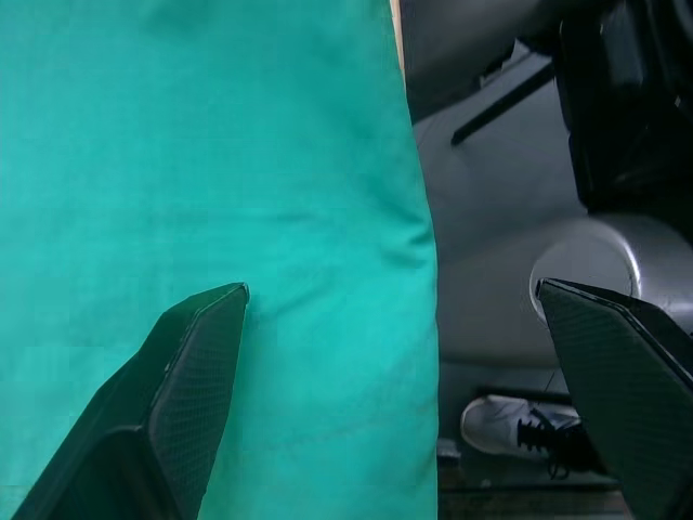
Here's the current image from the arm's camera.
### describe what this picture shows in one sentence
A wrist-camera view of two dark gripper fingers over a teal-green cloth, with a shoe and some dark and grey equipment off to the right.

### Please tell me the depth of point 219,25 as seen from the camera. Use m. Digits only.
0.114

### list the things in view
green cloth, gripper fingers, shoe with dark laces, grey cylindrical part, dark equipment, floor

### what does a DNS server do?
translates domain names into IP addresses

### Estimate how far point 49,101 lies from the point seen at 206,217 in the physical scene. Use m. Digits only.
0.047

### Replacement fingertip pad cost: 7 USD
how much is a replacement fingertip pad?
A replacement fingertip pad costs 7 USD.

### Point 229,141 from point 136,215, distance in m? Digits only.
0.031

